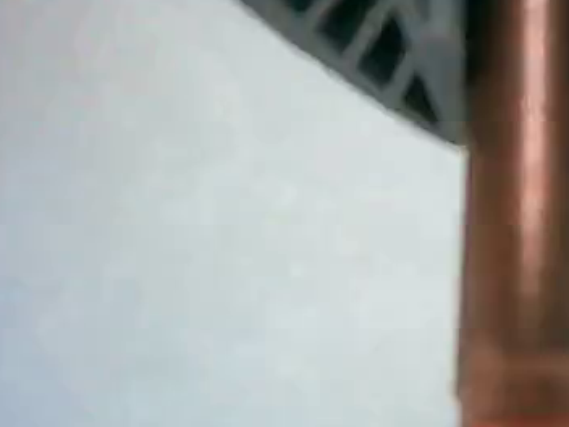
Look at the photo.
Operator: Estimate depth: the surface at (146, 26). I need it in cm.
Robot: 15.8 cm
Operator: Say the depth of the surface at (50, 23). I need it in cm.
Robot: 15.9 cm
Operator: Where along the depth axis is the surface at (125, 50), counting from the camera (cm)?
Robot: 16.0 cm
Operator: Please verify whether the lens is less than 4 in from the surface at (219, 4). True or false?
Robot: false
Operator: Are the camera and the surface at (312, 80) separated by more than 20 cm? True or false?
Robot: false
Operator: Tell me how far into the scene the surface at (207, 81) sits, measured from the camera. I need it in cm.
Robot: 16.1 cm
